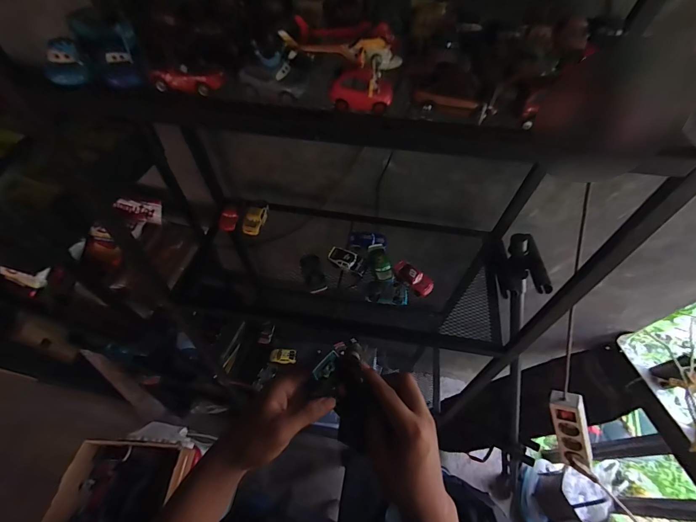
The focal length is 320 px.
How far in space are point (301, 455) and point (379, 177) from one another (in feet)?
3.62

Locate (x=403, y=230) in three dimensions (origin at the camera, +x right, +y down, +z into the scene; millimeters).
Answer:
(122, -67, 709)

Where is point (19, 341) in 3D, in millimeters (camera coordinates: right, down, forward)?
(-798, 196, 783)

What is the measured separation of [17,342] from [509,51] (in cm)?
113.9

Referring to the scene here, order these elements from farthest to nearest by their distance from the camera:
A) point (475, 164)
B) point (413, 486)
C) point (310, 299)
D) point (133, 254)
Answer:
point (310, 299) > point (133, 254) > point (475, 164) > point (413, 486)

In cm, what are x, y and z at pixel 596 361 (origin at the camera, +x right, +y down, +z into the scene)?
(73.4, 29.6, 95.1)

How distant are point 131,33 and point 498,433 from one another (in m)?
1.30

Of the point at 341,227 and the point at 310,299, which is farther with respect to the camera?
the point at 310,299

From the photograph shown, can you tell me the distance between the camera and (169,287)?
655 millimetres

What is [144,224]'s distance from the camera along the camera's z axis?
2.334ft

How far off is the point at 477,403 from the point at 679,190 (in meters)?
1.05

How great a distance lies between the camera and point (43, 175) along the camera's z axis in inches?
14.30

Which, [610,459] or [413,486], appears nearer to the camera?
[413,486]

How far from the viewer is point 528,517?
43.84 inches

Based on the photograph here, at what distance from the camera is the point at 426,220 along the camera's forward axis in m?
0.67

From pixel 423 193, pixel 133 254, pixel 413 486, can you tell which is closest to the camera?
pixel 413 486

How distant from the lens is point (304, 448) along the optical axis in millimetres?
1221

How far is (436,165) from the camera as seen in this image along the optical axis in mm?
558

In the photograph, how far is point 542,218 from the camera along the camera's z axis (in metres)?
0.64

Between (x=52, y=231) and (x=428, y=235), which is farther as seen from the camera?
(x=428, y=235)

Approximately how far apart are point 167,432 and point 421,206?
2.955 feet

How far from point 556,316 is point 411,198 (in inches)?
12.83

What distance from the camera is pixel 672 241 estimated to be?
1.891 feet
